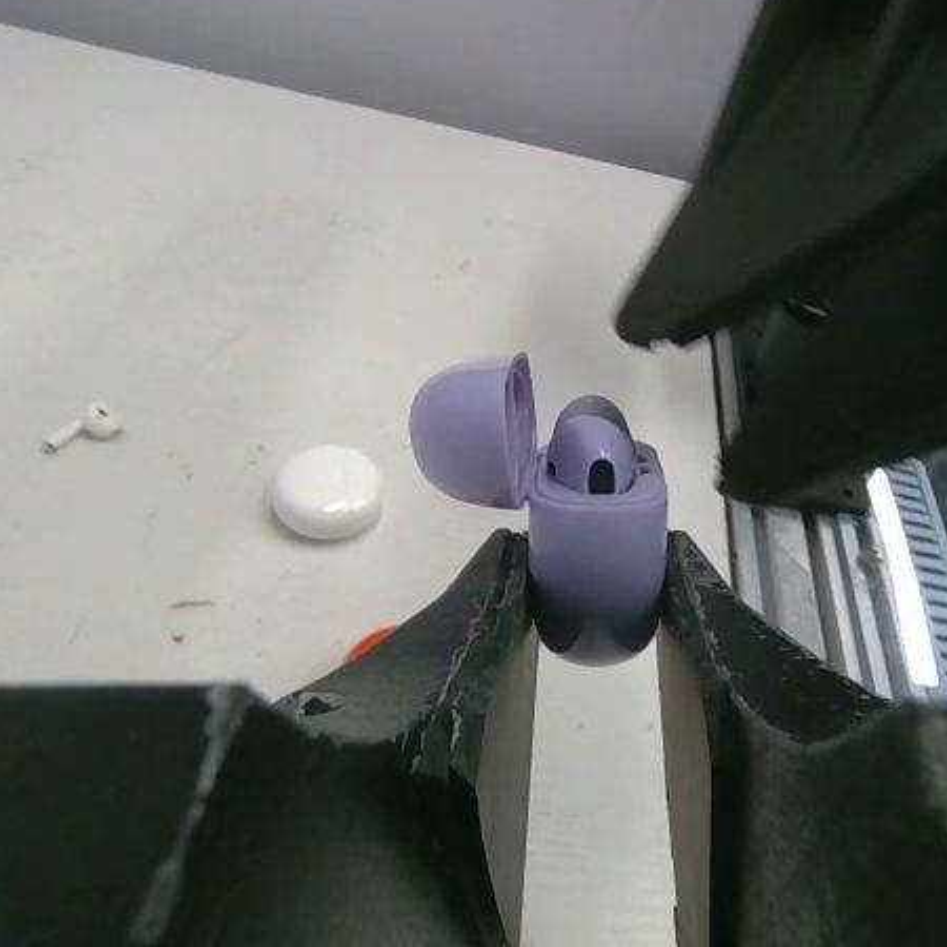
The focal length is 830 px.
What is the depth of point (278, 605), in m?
0.342
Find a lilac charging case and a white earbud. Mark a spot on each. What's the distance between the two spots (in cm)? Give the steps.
Lilac charging case: at (590, 489), depth ≈ 11.6 cm
White earbud: at (99, 421), depth ≈ 37.7 cm
Offset across the image ≈ 22.9 cm
Depth offset = 37.7 - 11.6 = 26.1 cm
Distance = √(offset across the image² + depth offset²) = √(22.9² + 26.1²) = 34.7 cm
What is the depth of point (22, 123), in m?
0.554
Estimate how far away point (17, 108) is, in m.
0.565
